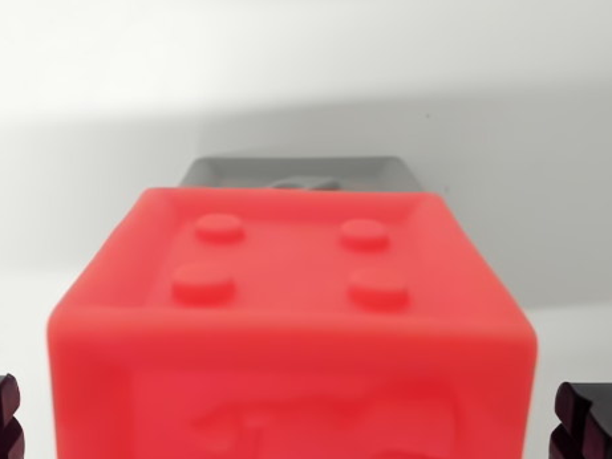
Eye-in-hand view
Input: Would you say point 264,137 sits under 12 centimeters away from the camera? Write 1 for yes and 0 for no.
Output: 0
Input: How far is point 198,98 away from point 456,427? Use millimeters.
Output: approx. 116 millimeters
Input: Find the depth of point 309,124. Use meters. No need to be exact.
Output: approx. 0.17 meters
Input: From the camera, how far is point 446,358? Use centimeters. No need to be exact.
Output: approx. 8 centimeters
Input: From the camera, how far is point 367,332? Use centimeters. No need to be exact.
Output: approx. 8 centimeters
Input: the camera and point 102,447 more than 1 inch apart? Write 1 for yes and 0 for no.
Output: 1
